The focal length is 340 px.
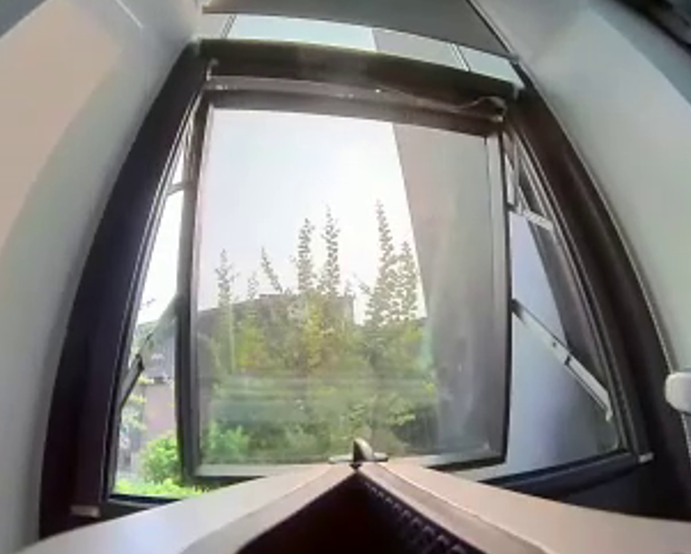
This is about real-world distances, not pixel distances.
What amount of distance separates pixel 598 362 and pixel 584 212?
0.852 ft

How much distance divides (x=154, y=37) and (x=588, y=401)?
35.14 inches

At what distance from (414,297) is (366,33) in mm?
587

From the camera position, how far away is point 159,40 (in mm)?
444

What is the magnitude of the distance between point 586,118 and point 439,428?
708 millimetres

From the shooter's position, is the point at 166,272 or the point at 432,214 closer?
the point at 166,272

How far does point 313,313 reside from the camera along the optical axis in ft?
2.247

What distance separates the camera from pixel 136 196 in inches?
15.99

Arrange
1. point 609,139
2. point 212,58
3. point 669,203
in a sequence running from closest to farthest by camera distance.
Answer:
point 669,203
point 609,139
point 212,58

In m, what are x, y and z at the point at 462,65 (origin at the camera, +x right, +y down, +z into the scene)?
(0.262, -0.488, 0.706)

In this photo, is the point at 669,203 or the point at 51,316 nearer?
the point at 51,316

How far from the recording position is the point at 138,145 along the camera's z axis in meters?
0.430

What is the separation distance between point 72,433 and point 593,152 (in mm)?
860

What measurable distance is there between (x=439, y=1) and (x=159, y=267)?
1041mm

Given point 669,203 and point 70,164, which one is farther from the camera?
point 669,203

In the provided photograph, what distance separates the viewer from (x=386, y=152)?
742 mm

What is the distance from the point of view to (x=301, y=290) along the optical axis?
68.5 cm

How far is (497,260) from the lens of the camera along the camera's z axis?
2.445 feet

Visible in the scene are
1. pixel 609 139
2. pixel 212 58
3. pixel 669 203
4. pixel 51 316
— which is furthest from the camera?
pixel 212 58

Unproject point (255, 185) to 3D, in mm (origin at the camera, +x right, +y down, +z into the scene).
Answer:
(-181, -186, 686)

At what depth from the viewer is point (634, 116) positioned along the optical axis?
441 millimetres

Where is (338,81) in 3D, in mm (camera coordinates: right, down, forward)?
(-16, -390, 648)

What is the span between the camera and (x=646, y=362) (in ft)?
1.290
